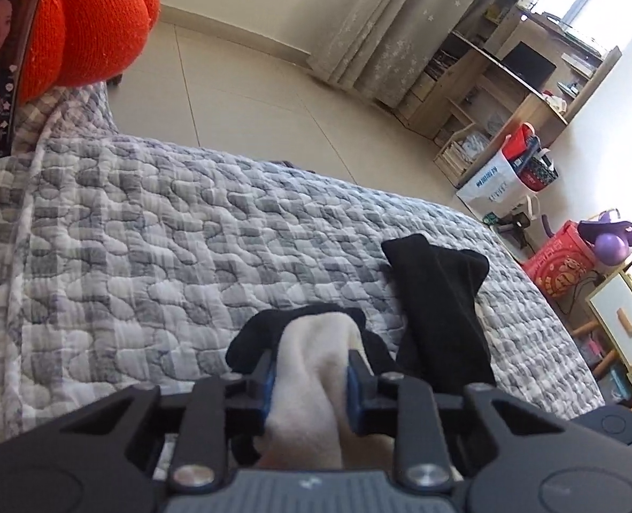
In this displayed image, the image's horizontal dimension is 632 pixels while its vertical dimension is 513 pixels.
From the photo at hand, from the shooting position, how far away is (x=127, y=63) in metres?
0.332

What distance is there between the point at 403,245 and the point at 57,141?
30.9 centimetres

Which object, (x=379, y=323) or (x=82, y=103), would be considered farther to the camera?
(x=82, y=103)

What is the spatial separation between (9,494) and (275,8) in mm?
2382

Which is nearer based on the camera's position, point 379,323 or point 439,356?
point 439,356

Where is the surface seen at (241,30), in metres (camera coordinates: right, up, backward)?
(-0.406, 1.262, -1.945)

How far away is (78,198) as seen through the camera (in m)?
0.230

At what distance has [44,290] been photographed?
0.592ft

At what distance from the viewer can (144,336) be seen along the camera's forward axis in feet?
0.652

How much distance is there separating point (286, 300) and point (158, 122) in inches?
40.59

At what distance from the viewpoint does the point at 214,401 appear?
0.086 metres

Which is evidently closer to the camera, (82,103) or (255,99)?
(82,103)

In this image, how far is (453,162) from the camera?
7.035 ft

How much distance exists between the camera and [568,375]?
0.431m

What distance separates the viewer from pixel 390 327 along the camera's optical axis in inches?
12.24

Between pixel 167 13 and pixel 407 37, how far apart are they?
53.05 inches

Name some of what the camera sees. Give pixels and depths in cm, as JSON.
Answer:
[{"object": "grey-and-white quilted bed cover", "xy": [154, 252], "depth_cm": 24.1}]

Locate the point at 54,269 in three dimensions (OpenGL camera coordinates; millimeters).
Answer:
(-148, -7, -192)
